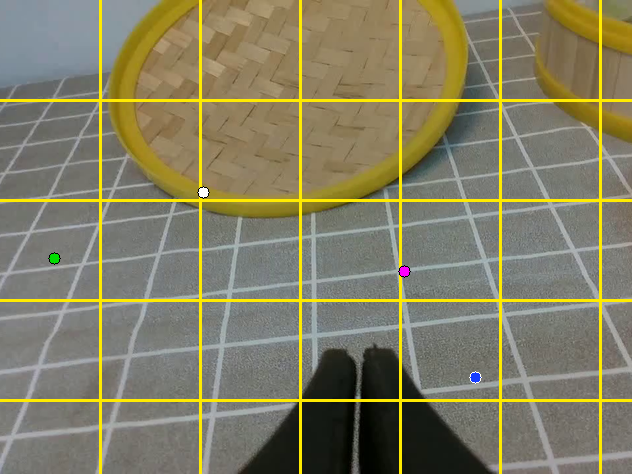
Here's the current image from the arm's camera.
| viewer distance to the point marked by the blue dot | 0.266 m. |
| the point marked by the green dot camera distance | 0.374 m. |
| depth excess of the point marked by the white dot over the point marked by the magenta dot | 0.059 m. |
